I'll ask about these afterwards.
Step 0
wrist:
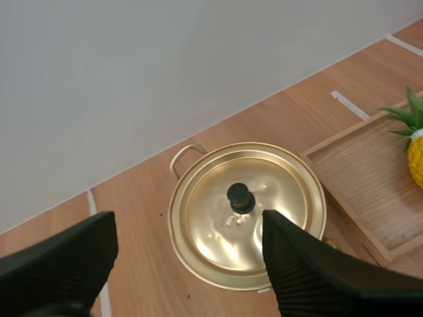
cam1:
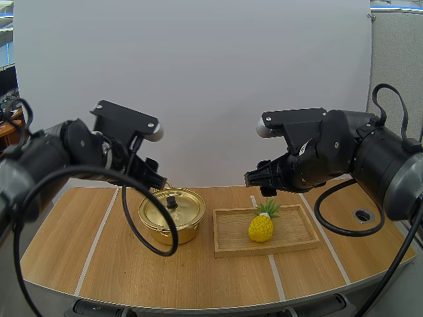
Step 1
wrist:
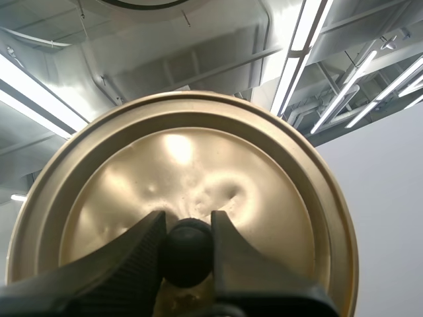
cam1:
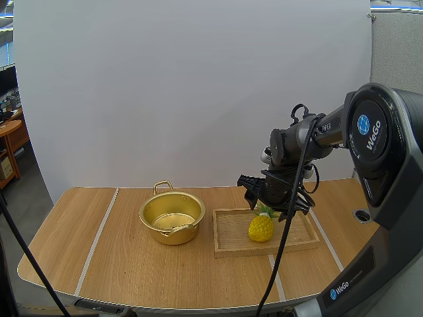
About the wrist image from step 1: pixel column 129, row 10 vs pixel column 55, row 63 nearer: pixel column 129, row 10
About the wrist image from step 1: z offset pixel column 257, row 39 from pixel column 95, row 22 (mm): 233
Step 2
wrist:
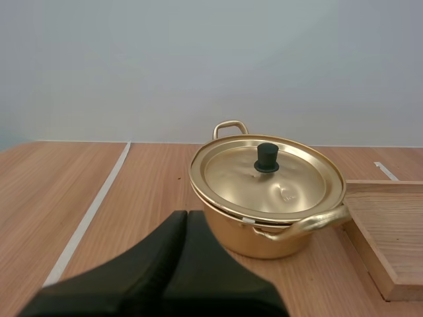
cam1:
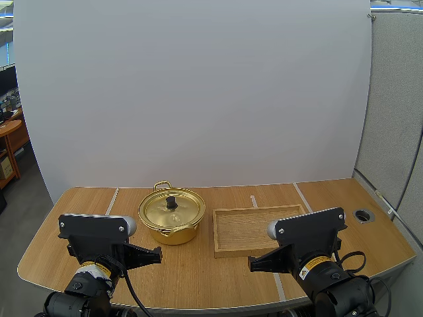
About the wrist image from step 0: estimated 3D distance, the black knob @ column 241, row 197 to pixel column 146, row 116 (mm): 216
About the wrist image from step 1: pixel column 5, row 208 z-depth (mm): 2569
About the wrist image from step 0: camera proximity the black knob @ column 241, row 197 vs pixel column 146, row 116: black knob @ column 241, row 197
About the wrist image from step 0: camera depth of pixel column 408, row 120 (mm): 319
